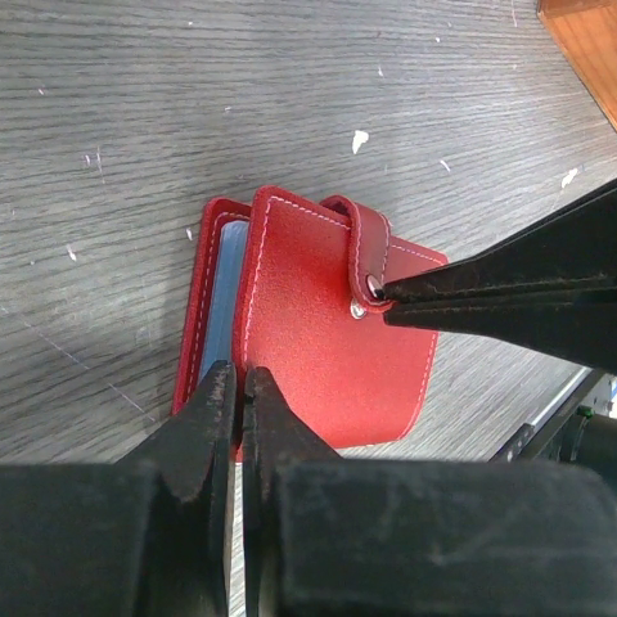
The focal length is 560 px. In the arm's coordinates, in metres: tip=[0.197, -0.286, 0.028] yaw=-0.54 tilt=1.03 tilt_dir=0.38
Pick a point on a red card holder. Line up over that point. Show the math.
Red card holder: pixel (348, 365)
Where the gripper would land: (198, 369)
Gap right in the image ≈ 0.042 m
Gap up in the image ≈ -0.002 m
Image right, in the arm's axes = (cos(yaw), sin(yaw)) = (cos(-0.54), sin(-0.54)) = (0.858, -0.514)
Image up, in the arm's axes = (-sin(yaw), cos(yaw)) = (0.514, 0.858)
Move = gap right · image right + gap up · image up = 0.042 · (0.858, -0.514) + (-0.002) · (0.514, 0.858) = (0.035, -0.023) m
New position = tip + move = (0.197, -0.286) + (0.035, -0.023) = (0.232, -0.309) m
Length of the move = √(0.035² + (-0.023)²) = 0.042 m
Lined up before the move (within 0.02 m)? 0.042 ≥ 0.02, so no
